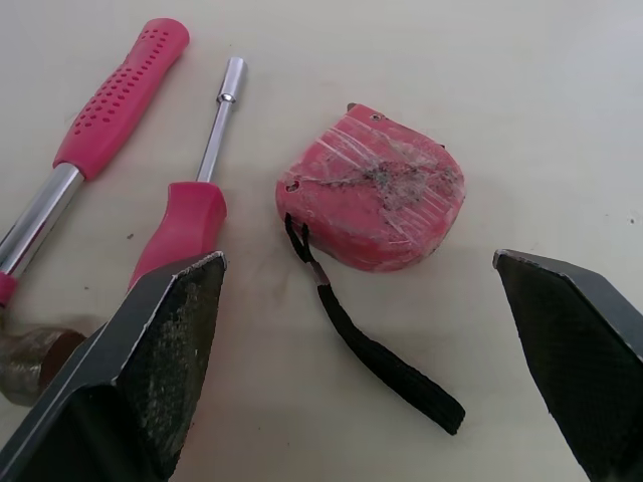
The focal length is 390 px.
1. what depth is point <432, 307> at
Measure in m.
0.126 meters.
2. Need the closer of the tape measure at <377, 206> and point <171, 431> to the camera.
Point <171, 431>.
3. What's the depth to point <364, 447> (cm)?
10.1 centimeters.
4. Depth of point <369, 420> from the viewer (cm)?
10.5 centimeters.
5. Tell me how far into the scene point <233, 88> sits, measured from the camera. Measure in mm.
186 millimeters.
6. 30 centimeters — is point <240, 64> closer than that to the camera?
Yep.
